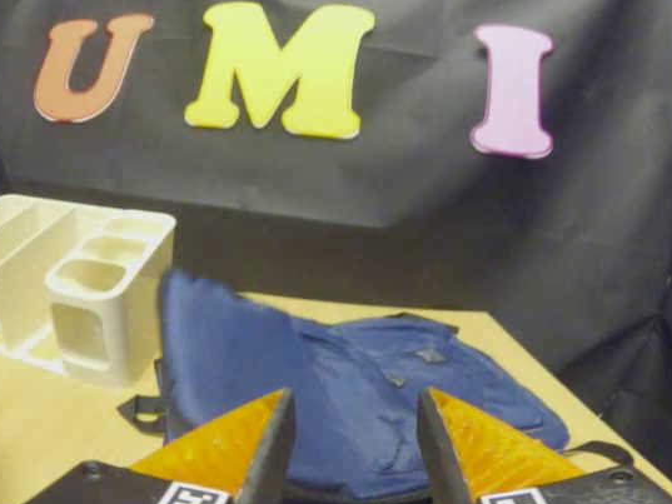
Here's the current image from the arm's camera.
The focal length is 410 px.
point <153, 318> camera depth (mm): 519
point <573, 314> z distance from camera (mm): 795
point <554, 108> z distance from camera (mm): 718
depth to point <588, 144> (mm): 726
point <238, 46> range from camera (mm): 742
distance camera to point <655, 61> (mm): 669
